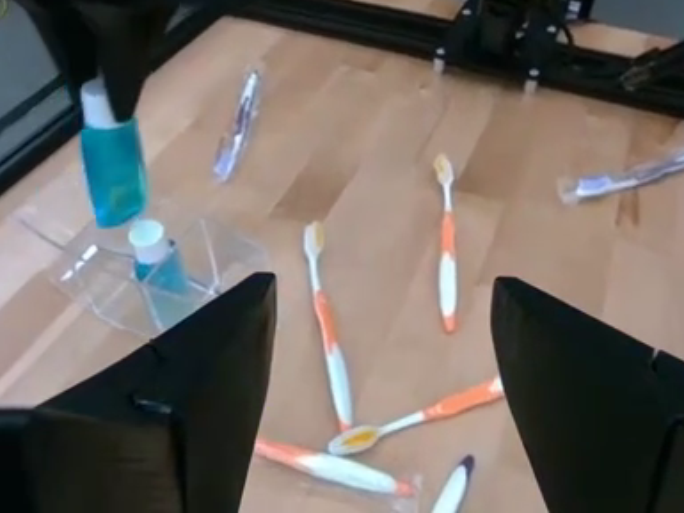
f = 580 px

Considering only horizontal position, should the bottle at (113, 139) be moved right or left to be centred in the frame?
right
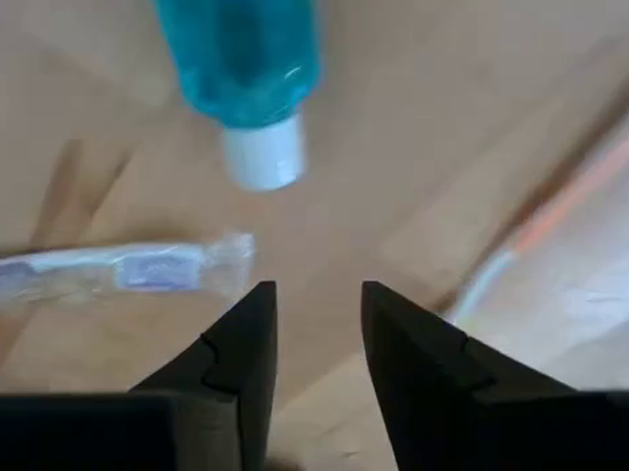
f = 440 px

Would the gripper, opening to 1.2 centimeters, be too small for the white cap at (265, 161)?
yes
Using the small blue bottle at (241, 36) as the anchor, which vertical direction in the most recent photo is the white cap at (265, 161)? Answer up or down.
down
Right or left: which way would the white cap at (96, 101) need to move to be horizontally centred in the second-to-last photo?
right
